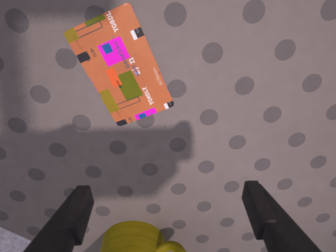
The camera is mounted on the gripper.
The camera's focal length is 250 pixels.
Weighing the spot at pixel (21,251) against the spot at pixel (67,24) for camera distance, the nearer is the spot at pixel (67,24).
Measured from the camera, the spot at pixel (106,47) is 7.3 in away.
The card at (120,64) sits 7.5 in from the camera.
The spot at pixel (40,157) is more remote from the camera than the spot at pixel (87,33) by 2.2 in.
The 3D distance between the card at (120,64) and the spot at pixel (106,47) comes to 0.6 in.
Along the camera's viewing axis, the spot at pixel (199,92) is 8.1 in out.
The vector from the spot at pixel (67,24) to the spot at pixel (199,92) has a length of 4.4 in.
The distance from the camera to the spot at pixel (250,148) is 9.3 in.
